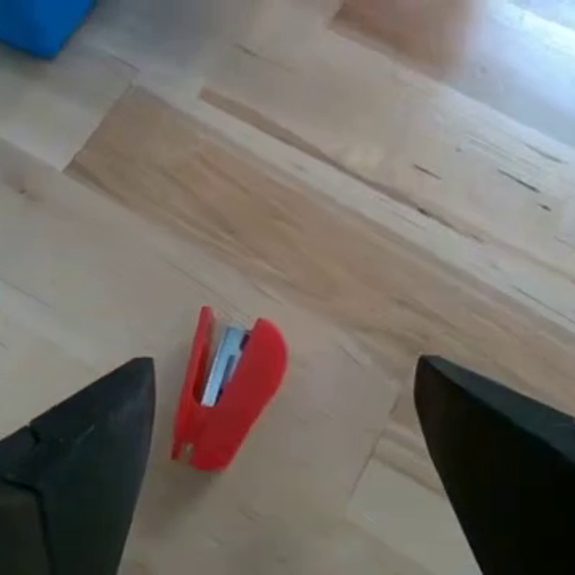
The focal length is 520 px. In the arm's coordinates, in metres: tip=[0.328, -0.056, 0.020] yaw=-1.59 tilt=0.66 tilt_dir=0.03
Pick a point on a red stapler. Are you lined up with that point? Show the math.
Red stapler: at (232, 382)
Spot straight below the gripper: (287, 391)
Offset right in the picture ≈ -0.014 m
Offset up in the picture ≈ 0.001 m
Picture right, in the arm's axes = (cos(yaw), sin(yaw)) = (cos(-1.59), sin(-1.59)) = (-0.019, -1.000)
Picture up, in the arm's axes = (-sin(yaw), cos(yaw)) = (1.000, -0.019)
Move = offset right × picture right + offset up × picture up = -0.014 × (-0.019, -1.000) + 0.001 × (1.000, -0.019) = (0.001, 0.014) m
Goal = tip + move = (0.328, -0.056) + (0.001, 0.014) = (0.329, -0.042) m
Length of the move = √(0.001² + 0.014²) = 0.014 m
Lined up (within 0.02 m)? 0.014 < 0.02, so yes
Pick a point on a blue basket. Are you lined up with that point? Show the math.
Blue basket: at (34, 24)
Spot straight below the gripper: (287, 391)
Offset right in the picture ≈ -0.075 m
Offset up in the picture ≈ 0.107 m
Picture right, in the arm's axes = (cos(yaw), sin(yaw)) = (cos(-1.59), sin(-1.59)) = (-0.019, -1.000)
Picture up, in the arm's axes = (-sin(yaw), cos(yaw)) = (1.000, -0.019)
Move = offset right × picture right + offset up × picture up = -0.075 × (-0.019, -1.000) + 0.107 × (1.000, -0.019) = (0.108, 0.073) m
Goal = tip + move = (0.328, -0.056) + (0.108, 0.073) = (0.436, 0.017) m
Length of the move = √(0.108² + 0.073²) = 0.130 m
Lined up (within 0.02 m)? 0.130 ≥ 0.02, so no
